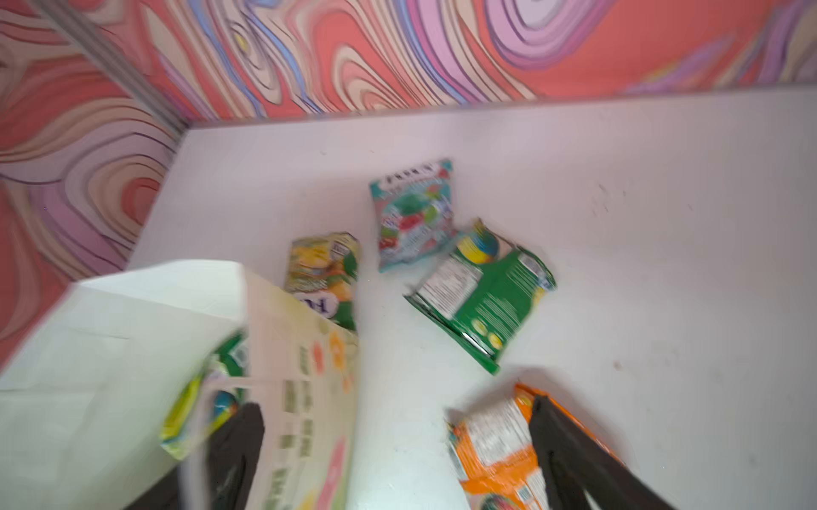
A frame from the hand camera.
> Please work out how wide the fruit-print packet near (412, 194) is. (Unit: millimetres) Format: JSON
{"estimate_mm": 110}
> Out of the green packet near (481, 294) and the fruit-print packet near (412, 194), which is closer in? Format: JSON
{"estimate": "green packet"}
